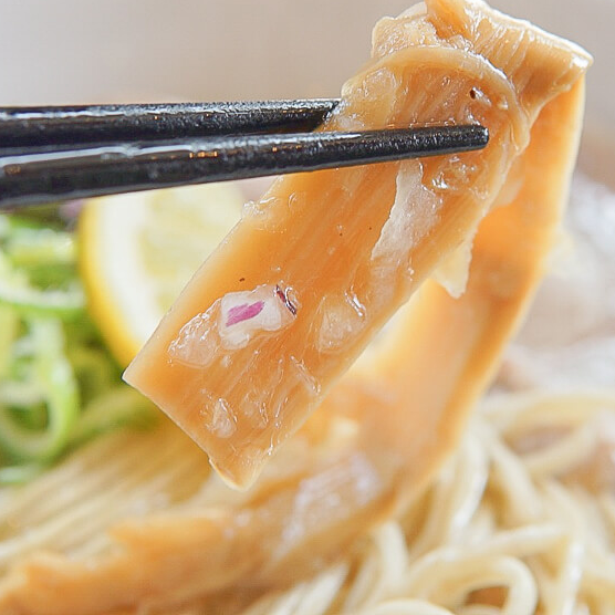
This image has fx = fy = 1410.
Query: Work out how far point 440,73 is from the camera's viewpoint. In cm, please. Number only.
Result: 15.2
Query: Work out how far the lemon slice at 147,253 is from point 538,501. In cm, please. Number only.
Result: 7.0
Query: Between point 74,65 and point 440,73, how far is it in cm? Number only.
Result: 12.7
Query: Which is the closer of the two, the lemon slice or point 430,73?
Result: point 430,73
Query: If I'm looking through this camera, how far away is point 538,501 in cm? Number only.
Result: 20.3
Query: Along the viewing direction, how far away is point 74,65 in cm? Number only.
Result: 26.1
